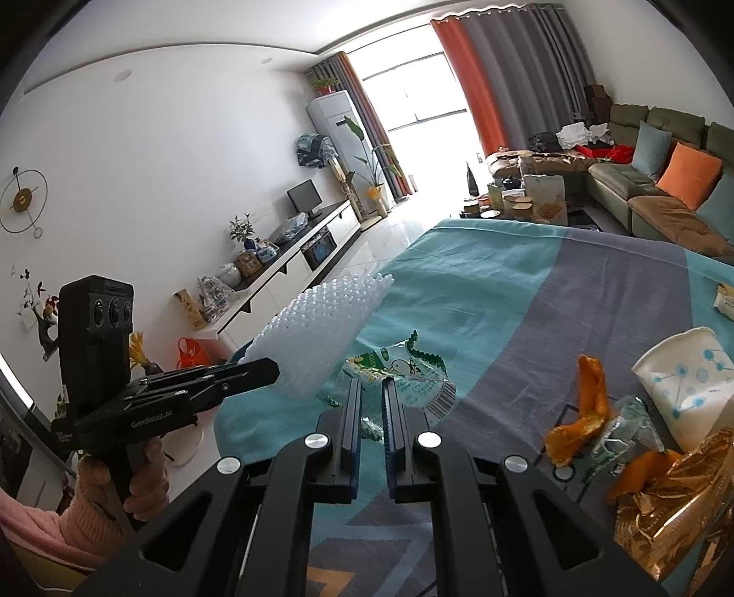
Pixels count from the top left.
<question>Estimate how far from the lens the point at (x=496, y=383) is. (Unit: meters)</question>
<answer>0.182 m</answer>
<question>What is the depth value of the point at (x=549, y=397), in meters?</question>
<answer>0.153 m</answer>
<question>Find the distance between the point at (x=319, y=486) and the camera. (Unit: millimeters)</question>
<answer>64 mm</answer>
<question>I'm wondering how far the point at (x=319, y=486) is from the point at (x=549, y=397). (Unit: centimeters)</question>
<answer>16.0 cm</answer>
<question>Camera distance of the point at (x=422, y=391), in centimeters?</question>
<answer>13.3 cm</answer>
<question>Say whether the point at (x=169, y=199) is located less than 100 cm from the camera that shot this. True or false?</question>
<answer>False</answer>
